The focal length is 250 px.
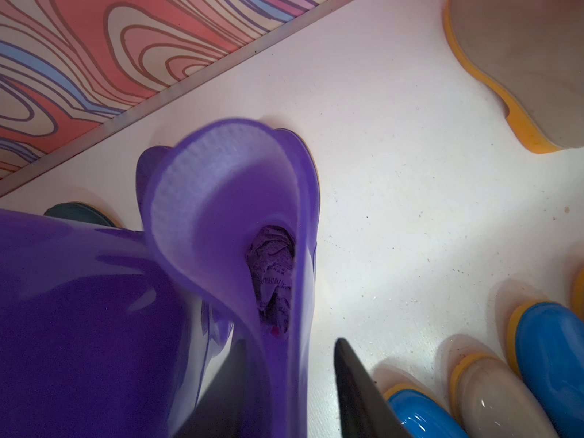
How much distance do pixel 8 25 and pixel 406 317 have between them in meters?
0.519

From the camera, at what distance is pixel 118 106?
0.362m

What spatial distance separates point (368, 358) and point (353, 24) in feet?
1.419

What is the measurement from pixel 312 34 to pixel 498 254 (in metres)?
0.379

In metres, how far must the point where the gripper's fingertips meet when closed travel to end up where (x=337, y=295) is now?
0.239

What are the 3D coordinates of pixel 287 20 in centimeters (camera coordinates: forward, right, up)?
(37.1, -0.7, 28.5)

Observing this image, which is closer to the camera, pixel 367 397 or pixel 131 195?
pixel 367 397

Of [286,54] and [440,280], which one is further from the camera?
[286,54]

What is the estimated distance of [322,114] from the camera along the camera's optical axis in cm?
34.3

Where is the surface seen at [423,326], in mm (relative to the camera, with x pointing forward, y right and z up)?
(316, 168, -129)

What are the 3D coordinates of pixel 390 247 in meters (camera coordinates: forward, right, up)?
(0.325, 0.130, -0.035)

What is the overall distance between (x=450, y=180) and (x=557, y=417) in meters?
0.264

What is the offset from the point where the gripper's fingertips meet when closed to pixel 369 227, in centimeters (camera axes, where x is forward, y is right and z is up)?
(23.2, 10.4, 3.9)

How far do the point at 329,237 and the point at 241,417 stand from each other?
0.873ft

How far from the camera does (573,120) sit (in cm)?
27.0

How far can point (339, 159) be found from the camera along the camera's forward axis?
33.7 centimetres

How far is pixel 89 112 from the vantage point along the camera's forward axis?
34.9 centimetres

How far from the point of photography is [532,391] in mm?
281

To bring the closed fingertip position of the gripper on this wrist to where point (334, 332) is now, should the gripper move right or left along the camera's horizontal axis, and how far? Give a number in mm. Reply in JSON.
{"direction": "right", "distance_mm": 55}

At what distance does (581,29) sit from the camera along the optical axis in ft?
0.746

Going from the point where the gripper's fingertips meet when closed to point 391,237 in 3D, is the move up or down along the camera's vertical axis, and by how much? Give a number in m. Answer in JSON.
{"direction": "up", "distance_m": 0.026}

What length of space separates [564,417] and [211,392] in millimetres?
391

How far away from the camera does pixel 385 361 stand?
1.032 feet

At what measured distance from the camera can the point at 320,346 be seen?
1.047 ft

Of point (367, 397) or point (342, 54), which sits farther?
point (342, 54)
